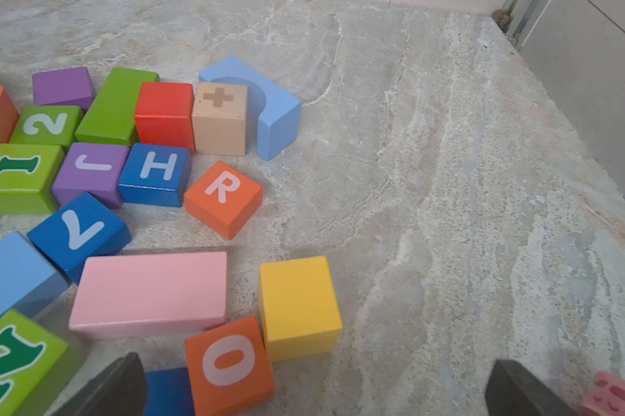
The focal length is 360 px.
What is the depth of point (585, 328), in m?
0.192
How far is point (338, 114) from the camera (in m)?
0.269
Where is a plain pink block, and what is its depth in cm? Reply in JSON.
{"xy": [141, 294], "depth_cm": 15.3}
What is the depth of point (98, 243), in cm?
16.4
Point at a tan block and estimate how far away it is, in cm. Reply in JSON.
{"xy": [220, 102], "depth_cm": 21.2}
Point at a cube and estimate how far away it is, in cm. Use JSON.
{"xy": [5, 381], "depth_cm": 12.4}
